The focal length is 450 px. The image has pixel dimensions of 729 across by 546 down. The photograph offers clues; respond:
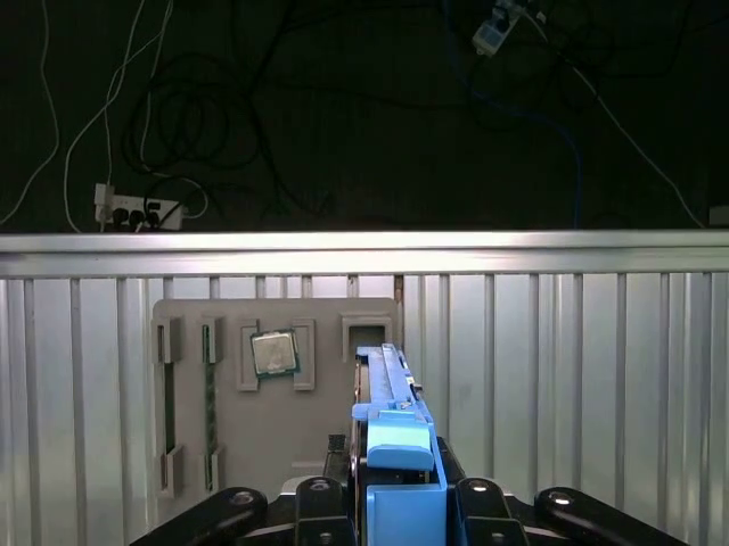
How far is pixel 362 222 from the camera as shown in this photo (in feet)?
4.008

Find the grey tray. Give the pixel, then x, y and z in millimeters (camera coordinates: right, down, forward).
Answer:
(309, 438), at (-47, 136, 383)

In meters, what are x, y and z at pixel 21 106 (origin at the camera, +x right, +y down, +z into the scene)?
(-0.924, -0.465, 1.198)

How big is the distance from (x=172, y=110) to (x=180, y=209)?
0.269 m

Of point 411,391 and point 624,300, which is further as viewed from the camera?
point 624,300

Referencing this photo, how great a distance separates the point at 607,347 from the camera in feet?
1.318

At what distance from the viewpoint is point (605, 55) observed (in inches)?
48.09

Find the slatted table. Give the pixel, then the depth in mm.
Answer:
[568, 377], 401 mm

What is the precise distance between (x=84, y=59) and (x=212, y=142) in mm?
409

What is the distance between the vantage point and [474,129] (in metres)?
1.223

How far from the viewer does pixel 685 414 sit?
405 mm

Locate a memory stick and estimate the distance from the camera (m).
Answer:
(209,386), 0.372 m

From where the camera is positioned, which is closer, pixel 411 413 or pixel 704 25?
pixel 411 413

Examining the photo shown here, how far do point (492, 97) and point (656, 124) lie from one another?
468mm

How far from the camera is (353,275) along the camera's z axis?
1.291 feet

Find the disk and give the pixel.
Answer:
(393, 438)

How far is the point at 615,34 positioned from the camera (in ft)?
4.000

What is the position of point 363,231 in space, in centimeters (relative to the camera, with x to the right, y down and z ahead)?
(-0.1, -4.1, 39.2)

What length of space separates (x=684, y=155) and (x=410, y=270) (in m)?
1.251

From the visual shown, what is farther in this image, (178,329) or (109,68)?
(109,68)

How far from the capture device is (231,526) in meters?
0.095

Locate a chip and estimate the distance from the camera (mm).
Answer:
(273, 353), 370 mm
